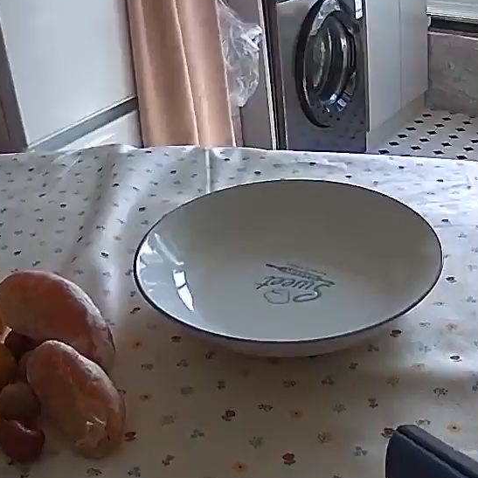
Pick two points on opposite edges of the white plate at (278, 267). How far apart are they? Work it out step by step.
Physical size ≈ 20.0 cm
Edges: (134, 267), (441, 267)
Apparent size = 441 − 134 = 307 px
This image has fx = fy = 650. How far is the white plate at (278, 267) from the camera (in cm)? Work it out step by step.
Depth = focal length × physical size / apparent size = 650 × 20.0 / 307 = 42.3 cm
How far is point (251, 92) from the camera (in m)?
1.710
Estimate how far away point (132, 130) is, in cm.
143.5
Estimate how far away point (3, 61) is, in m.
1.143
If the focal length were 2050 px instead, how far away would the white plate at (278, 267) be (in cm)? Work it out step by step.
Depth = focal length × physical size / apparent size = 2050 × 20.0 / 307 = 133.6 cm
